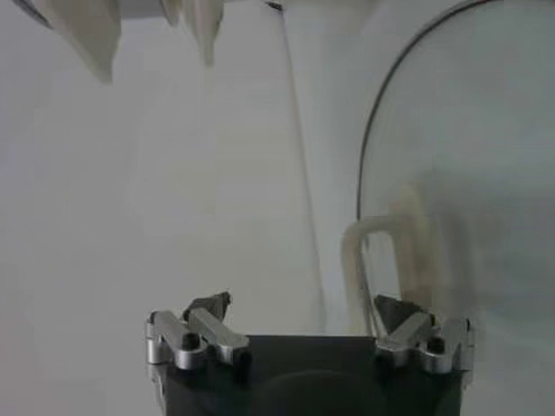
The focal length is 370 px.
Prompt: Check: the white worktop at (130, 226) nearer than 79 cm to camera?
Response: Yes

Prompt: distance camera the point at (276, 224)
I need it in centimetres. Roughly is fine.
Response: Approximately 53 cm

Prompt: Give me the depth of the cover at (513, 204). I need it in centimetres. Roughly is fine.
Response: Approximately 17 cm

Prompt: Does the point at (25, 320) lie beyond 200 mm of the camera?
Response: Yes

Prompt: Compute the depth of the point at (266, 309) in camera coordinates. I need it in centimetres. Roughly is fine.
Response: Approximately 53 cm

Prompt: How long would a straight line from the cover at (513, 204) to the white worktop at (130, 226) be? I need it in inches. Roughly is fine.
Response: Approximately 18 in

